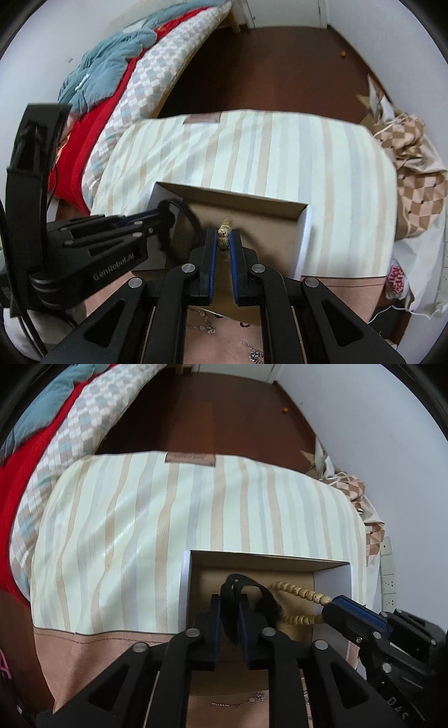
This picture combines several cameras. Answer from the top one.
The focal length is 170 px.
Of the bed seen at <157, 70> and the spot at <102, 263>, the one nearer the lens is the spot at <102, 263>.
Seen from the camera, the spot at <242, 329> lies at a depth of 17.2 centimeters.
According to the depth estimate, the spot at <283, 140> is 24.0 centimeters from the camera.
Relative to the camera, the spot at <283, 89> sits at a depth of 83.6 centimeters.
